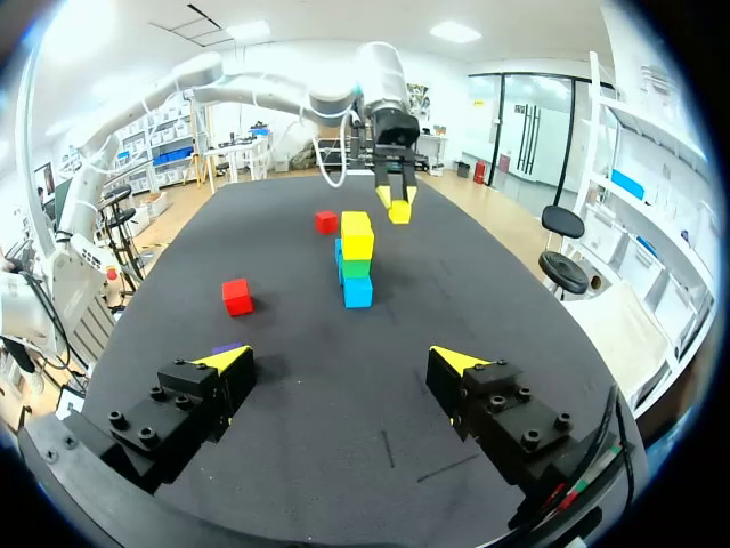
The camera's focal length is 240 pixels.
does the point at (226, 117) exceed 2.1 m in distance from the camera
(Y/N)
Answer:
Y.
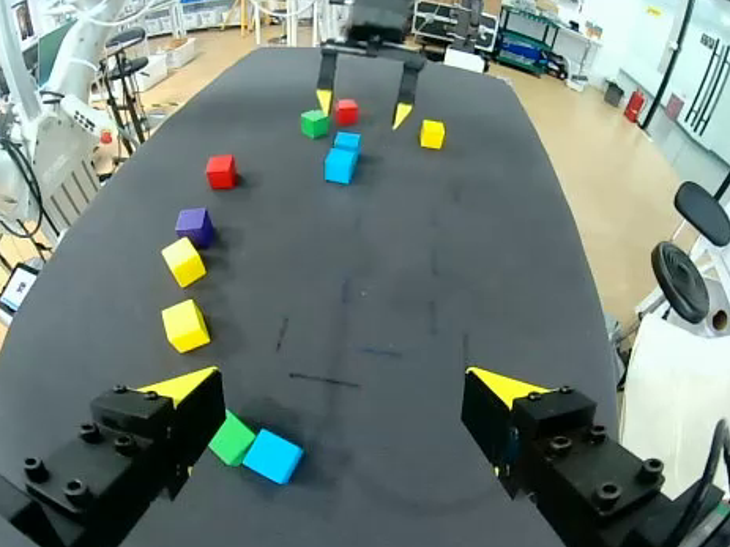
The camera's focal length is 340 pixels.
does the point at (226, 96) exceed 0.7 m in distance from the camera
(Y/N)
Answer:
N.
